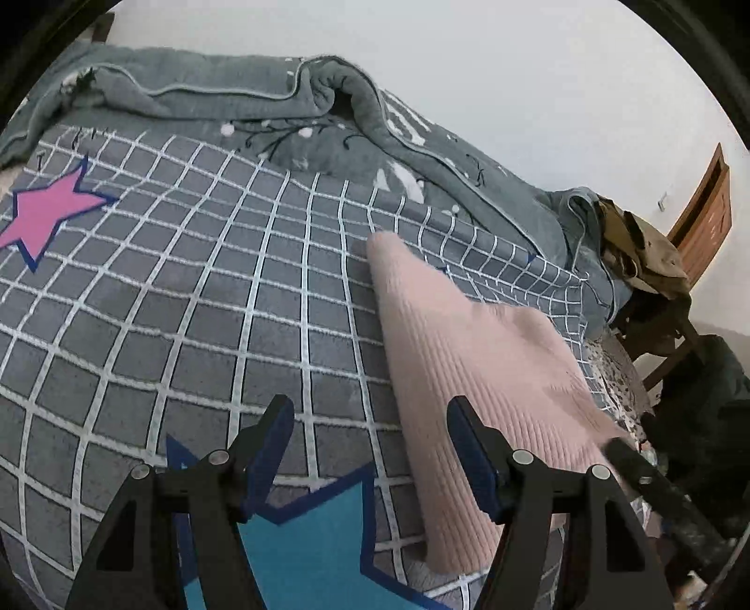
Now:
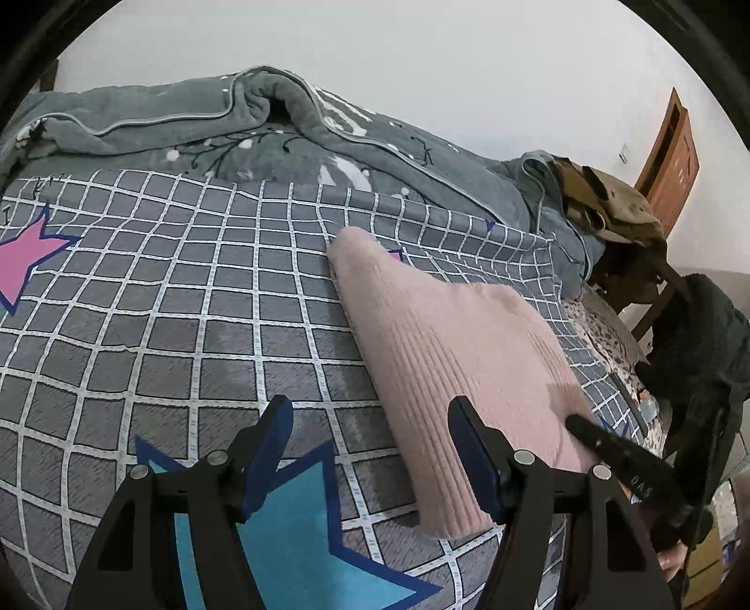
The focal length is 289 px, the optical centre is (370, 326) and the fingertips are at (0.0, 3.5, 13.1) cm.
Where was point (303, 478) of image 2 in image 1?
[343, 498]
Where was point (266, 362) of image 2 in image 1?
[313, 371]
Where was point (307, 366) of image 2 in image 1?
[352, 381]
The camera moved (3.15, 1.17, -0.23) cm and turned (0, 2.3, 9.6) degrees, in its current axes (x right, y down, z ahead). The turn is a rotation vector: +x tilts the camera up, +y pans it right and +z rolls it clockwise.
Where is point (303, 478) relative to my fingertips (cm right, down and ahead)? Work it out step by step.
In image 1: (343, 498)
Lens distortion: too large to triangulate
Estimated depth ≈ 13.6 cm
Right of the camera ≈ -3.6 cm
Down from the camera ≈ 8.1 cm
Offset = (right, down, depth) − fingertips = (-3.6, 8.1, 13.6) − (0.0, 3.5, 13.1) = (-3.6, 4.6, 0.5) cm
Would closing now pinch that exact spot? no
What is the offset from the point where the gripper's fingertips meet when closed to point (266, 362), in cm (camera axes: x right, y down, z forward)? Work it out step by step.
In image 1: (313, 371)
Lens distortion: too large to triangulate
Estimated depth ≈ 18.9 cm
Right of the camera ≈ -7.2 cm
Down from the camera ≈ 2.4 cm
Offset = (right, down, depth) − fingertips = (-7.2, 2.4, 18.9) − (0.0, 3.5, 13.1) = (-7.2, -1.1, 5.8) cm
Would closing now pinch that exact spot? no
